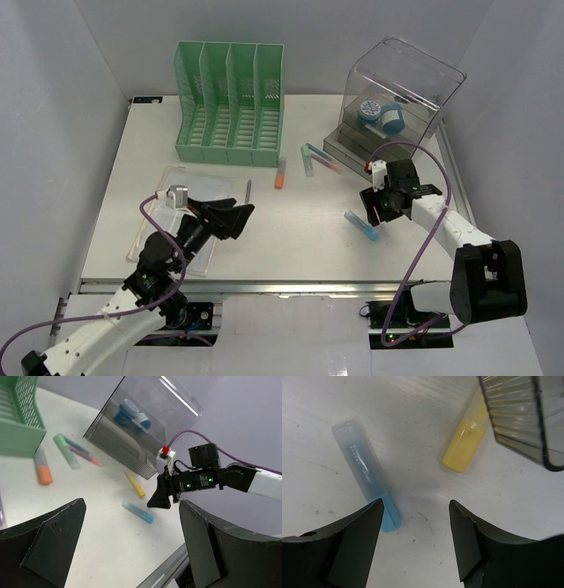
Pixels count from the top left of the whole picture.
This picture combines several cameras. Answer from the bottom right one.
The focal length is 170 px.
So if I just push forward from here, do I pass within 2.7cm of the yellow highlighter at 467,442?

No.

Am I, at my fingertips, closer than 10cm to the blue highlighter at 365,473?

Yes.

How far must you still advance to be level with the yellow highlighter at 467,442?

Approximately 4.1cm.

